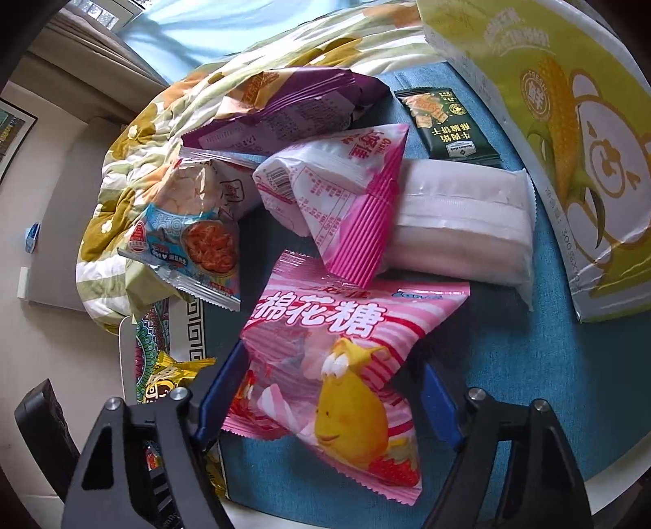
Given 300 mm, is the point at (162, 121) nearer the camera than that? no
Is the pink marshmallow bag at (338, 366) further away from the camera than the blue cracker bag at (191, 240)? no
Which sits closer to the camera, the dark green packet at (444, 122) or the white pack at (460, 228), in this frame? the white pack
I want to know how far the pink-white bag at (338, 195) is from the camera. about 114 mm
Of the purple bag at (285, 106) and the point at (173, 158), is the latter farther from the camera? yes
Could you estimate how far the point at (263, 402) is from the camera? about 100 mm
